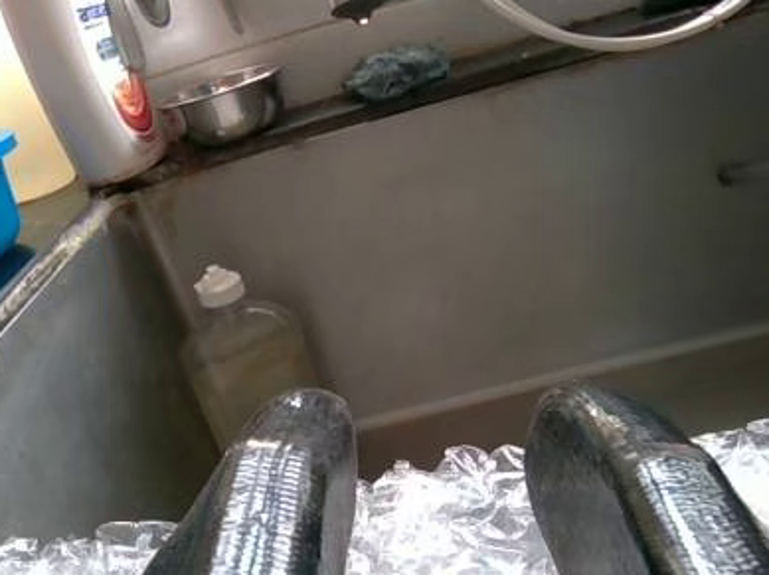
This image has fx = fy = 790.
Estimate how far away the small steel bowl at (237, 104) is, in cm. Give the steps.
True span ≈ 6.5 cm
Edge pixels: (184, 127), (277, 89)
Span in pixels = √((277 − 184)² + (127 − 89)²) = 100 px
Depth = focal length × true span / span in pixels = 790 × 6.5 / 100 = 51.4 cm
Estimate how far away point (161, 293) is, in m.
0.515
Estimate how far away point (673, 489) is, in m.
0.069
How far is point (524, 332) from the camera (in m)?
0.567
